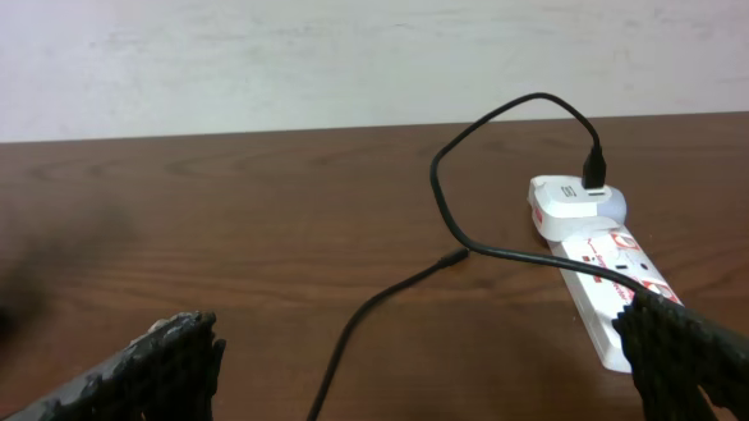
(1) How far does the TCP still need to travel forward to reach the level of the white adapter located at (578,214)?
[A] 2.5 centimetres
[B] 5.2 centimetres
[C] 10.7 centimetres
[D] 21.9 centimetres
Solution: [D]
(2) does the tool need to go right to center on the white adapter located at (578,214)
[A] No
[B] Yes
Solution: [B]
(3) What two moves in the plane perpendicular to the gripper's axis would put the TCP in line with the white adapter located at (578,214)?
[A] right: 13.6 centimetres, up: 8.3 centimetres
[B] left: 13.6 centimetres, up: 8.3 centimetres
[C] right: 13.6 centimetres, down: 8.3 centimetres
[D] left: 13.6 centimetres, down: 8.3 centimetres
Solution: [C]
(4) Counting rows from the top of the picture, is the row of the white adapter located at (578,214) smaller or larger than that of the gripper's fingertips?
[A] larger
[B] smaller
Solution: [B]
